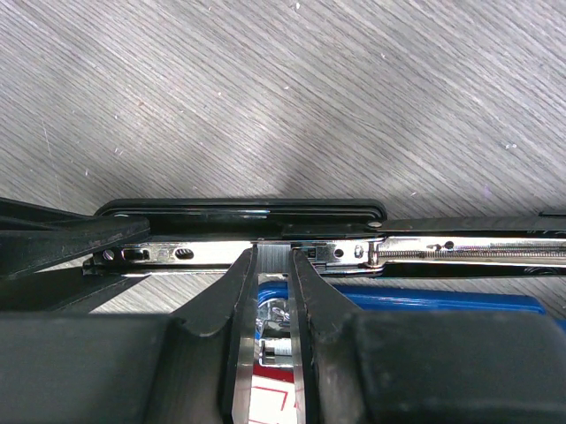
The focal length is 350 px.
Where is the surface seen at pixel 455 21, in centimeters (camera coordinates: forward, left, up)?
(14.9, -7.7, 8.5)

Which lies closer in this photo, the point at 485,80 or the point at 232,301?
the point at 232,301

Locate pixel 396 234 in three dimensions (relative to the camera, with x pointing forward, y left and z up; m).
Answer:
(0.151, -0.052, -0.008)

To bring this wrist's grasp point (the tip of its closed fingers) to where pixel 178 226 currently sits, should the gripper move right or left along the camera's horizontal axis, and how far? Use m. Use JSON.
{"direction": "left", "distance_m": 0.049}

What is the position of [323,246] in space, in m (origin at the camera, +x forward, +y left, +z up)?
(0.152, -0.020, -0.013)

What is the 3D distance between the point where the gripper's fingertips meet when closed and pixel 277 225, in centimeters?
2.6

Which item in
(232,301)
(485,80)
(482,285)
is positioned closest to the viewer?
(232,301)

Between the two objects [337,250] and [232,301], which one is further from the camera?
[337,250]

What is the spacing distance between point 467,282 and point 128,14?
21.5cm

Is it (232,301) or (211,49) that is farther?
(211,49)

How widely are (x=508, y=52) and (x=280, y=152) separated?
10.9cm

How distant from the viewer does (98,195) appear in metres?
0.191

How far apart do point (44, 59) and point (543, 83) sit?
23.8 centimetres

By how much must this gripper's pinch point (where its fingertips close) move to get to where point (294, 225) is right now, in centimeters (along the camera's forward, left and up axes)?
(1.9, -1.0, 1.3)

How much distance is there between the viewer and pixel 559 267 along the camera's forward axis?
150mm

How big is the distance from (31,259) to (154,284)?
0.084 m

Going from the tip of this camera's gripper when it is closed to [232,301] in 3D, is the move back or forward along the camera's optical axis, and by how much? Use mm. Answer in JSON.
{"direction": "back", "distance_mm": 61}

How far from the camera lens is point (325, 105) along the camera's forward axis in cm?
16.5

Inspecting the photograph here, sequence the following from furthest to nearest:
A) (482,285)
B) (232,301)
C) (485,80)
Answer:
1. (482,285)
2. (485,80)
3. (232,301)

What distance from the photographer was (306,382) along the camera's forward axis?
0.199 feet

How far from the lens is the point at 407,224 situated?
6.19 inches

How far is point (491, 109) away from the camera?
15.6 cm

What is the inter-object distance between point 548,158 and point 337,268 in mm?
111

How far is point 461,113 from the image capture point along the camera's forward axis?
15.8cm

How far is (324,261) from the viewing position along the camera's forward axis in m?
0.155

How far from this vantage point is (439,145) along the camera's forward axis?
0.535ft
